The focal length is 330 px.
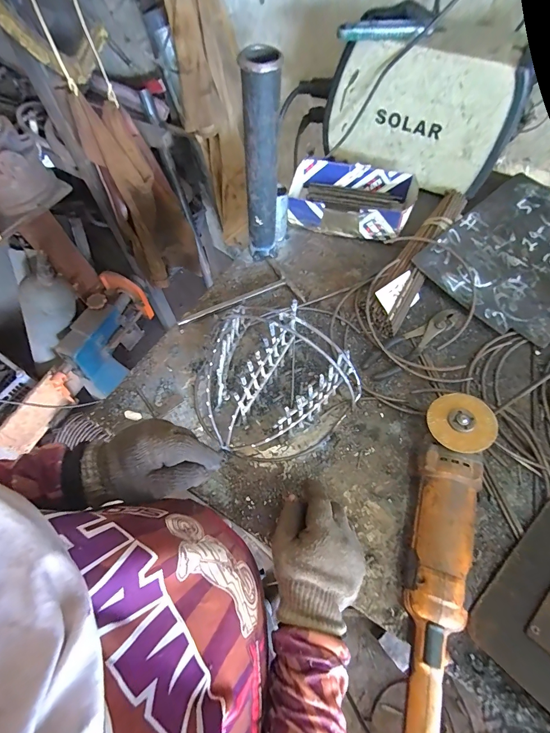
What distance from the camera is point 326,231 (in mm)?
676

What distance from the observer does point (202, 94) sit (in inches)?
32.18

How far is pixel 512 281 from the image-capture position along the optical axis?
0.588 meters

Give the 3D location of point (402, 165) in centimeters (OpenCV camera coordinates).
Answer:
(26.3, -41.2, 69.6)

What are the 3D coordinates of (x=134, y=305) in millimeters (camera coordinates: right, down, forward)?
(-531, -228, 1263)

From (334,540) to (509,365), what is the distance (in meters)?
0.408

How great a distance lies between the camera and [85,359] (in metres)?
1.164

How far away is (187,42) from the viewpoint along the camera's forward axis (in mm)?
740

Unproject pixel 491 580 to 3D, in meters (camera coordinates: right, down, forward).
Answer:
(0.258, 0.255, 0.390)

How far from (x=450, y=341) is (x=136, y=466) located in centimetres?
50.2

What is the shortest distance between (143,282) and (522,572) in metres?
1.299

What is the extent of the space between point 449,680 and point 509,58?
150.9 cm

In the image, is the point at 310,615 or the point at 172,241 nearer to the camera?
the point at 310,615

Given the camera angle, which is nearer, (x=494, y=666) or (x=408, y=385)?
(x=494, y=666)

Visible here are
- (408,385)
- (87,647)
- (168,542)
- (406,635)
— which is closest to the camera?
(87,647)

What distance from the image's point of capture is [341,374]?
0.452 meters

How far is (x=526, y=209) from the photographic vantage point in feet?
2.182

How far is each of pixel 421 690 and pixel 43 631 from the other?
357mm

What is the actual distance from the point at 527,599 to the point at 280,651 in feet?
0.905

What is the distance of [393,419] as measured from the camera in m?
0.500

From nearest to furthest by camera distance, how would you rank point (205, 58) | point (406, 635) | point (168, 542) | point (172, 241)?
point (168, 542)
point (406, 635)
point (205, 58)
point (172, 241)

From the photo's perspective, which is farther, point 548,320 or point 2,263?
point 2,263

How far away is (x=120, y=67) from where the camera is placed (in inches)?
41.74
